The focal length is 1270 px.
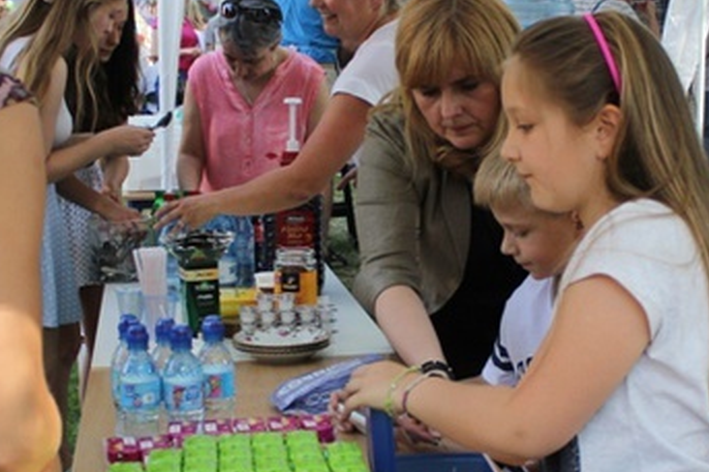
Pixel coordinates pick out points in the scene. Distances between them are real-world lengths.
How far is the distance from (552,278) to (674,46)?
2810mm

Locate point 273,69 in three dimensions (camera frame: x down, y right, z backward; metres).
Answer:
(-0.59, -0.28, -4.51)

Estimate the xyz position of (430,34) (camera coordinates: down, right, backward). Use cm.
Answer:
(-41, 16, -261)

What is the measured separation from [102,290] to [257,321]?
3.90 feet

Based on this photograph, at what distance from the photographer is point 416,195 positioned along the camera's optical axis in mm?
2893

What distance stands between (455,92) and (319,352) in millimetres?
745

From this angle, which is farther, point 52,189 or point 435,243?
point 52,189

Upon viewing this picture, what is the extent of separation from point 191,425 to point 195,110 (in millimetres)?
2461

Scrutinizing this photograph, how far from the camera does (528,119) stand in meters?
1.88

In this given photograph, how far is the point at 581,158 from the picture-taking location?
1.88 meters

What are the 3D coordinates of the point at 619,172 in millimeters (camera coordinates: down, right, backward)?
(-93, 393, -1886)

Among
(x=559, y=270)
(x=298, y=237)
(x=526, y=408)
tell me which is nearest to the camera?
(x=526, y=408)

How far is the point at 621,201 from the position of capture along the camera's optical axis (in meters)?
1.90

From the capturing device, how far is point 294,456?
1942mm

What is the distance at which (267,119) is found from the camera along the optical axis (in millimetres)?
4512

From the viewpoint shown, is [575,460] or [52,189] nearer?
[575,460]

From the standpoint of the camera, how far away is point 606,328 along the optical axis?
174 cm

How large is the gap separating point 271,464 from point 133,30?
2.54 meters

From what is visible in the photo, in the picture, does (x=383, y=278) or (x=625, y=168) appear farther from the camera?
(x=383, y=278)

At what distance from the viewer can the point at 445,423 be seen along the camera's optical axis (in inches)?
74.7

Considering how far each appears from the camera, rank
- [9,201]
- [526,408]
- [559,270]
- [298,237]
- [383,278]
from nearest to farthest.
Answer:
[9,201], [526,408], [559,270], [383,278], [298,237]

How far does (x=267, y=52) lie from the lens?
4.41 metres

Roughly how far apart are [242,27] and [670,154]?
266 cm
